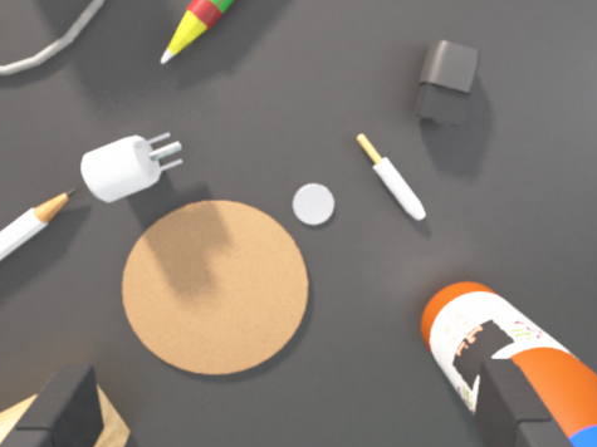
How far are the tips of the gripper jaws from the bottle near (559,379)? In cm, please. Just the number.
11.2
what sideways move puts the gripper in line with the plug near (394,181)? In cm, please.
right 5.0
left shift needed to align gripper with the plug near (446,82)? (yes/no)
No.
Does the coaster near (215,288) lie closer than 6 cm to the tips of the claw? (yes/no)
No.
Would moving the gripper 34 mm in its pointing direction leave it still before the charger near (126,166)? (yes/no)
Yes.
